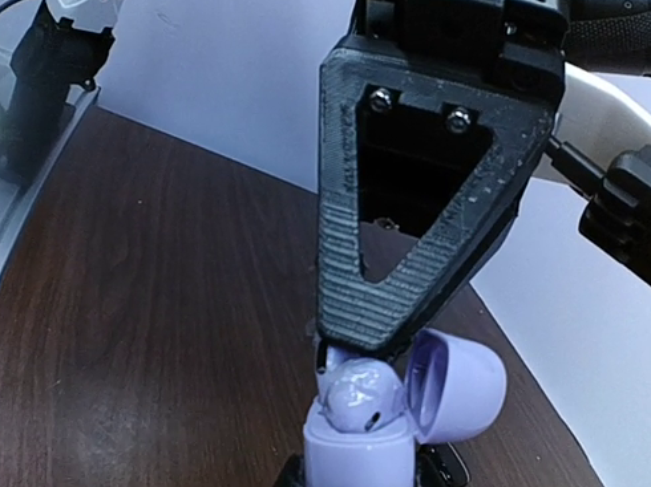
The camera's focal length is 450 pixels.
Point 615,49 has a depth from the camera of 149 millimeters.
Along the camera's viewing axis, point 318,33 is 639 millimeters out.
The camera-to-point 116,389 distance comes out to 269 millimeters.
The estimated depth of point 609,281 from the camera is 606 millimeters.
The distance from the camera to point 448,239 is 98 millimeters.
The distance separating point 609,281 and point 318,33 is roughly 596 millimeters.
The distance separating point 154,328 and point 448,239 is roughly 293 millimeters.
